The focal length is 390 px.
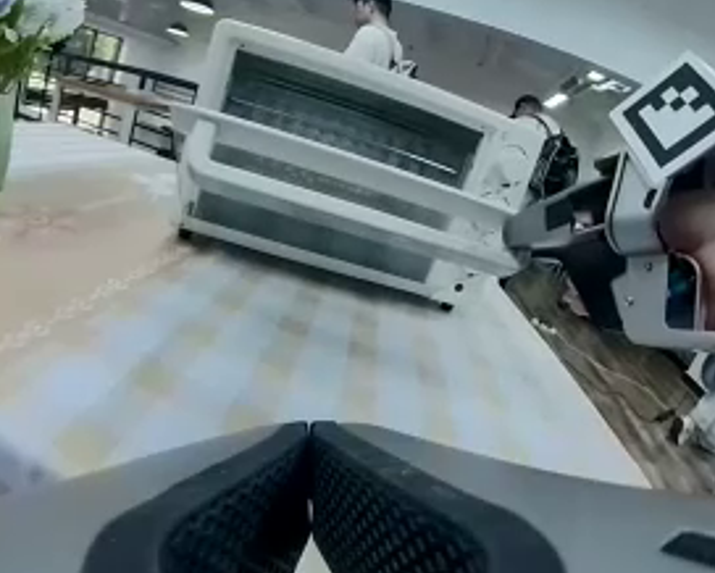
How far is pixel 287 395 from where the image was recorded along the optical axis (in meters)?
0.31

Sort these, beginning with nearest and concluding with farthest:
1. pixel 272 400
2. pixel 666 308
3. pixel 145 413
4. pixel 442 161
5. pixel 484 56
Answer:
1. pixel 666 308
2. pixel 145 413
3. pixel 272 400
4. pixel 442 161
5. pixel 484 56

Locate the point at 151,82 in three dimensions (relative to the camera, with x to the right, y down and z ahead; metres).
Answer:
(-2.301, -2.271, 3.717)

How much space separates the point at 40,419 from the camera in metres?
0.19

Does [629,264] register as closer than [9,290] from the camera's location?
Yes

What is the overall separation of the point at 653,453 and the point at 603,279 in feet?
8.94

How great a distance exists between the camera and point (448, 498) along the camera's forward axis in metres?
0.08

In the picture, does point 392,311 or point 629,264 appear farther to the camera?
point 392,311

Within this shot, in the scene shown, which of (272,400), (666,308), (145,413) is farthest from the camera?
(272,400)

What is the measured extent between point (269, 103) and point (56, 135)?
73.1 centimetres

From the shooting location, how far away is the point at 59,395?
21.3cm

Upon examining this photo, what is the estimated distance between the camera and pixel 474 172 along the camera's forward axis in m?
0.49

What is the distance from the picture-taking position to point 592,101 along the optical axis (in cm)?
393.0

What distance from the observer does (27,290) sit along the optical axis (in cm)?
28.0

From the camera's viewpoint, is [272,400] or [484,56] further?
[484,56]

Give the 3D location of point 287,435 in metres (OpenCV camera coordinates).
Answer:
(-0.018, 0.040, 0.104)

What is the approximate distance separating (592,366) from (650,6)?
3140 millimetres

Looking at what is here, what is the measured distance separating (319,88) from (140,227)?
0.987 feet

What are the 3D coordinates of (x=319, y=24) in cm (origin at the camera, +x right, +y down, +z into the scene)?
(-37.6, -295.7, 389.8)

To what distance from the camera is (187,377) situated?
0.925 feet

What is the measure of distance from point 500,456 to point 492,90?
4.60m

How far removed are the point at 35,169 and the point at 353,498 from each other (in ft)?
2.39

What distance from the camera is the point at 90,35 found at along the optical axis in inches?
147.16
